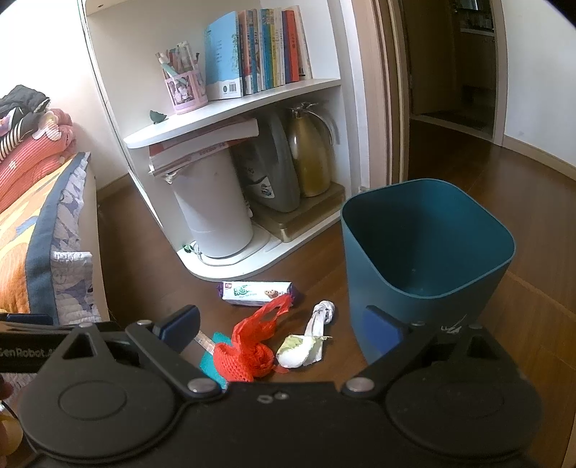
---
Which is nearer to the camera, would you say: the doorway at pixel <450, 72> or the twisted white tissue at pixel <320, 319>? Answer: the twisted white tissue
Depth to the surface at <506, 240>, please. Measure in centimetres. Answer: approx. 31.1 centimetres
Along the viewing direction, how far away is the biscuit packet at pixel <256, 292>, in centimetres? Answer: approx. 65.1 centimetres
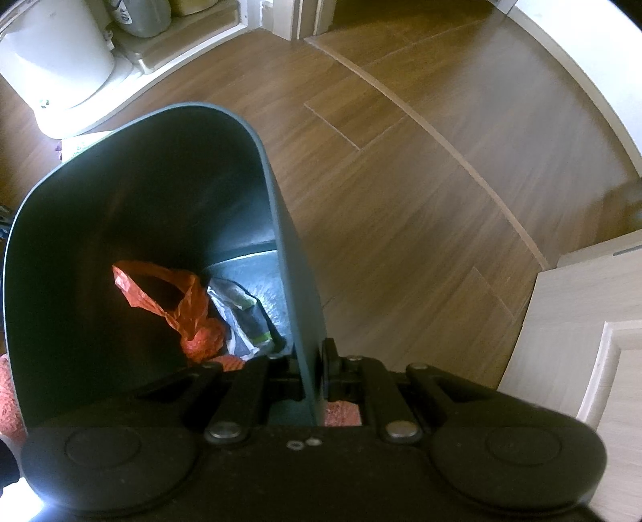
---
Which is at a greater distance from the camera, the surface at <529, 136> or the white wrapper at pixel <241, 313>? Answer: the surface at <529, 136>
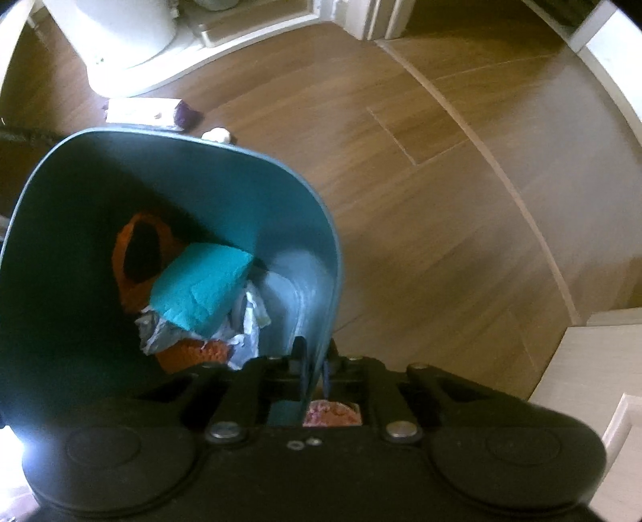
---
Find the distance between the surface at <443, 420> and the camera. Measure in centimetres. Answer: approx. 6.6 centimetres
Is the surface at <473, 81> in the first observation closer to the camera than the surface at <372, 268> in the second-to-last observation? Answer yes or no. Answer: no
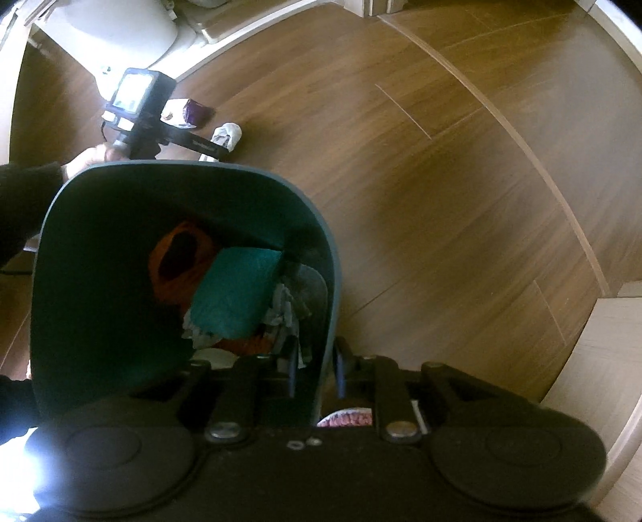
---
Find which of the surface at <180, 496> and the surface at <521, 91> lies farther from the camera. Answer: the surface at <521, 91>
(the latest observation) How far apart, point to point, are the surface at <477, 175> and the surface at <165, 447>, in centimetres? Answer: approx. 39.8 centimetres
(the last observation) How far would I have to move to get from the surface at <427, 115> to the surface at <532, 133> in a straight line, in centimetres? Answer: approx. 16.5 centimetres
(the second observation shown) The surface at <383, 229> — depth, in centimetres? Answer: approx. 43.2 centimetres
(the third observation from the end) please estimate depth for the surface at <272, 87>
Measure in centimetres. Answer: approx. 44.3 centimetres
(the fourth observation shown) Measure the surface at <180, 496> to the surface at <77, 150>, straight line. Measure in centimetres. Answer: approx. 63.2 centimetres
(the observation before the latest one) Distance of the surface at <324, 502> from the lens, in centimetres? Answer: approx. 4.3 centimetres
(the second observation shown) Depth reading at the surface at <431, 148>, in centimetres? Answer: approx. 45.3 centimetres
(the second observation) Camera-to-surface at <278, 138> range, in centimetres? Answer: approx. 43.4 centimetres
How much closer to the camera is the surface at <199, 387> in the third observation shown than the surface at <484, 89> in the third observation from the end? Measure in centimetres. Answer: 40.1 centimetres
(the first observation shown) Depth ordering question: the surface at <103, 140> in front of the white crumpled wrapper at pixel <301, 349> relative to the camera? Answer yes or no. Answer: no
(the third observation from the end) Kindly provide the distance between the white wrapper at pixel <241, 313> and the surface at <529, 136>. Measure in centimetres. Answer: approx. 70.1 centimetres
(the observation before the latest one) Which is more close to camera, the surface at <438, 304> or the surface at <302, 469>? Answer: the surface at <302, 469>
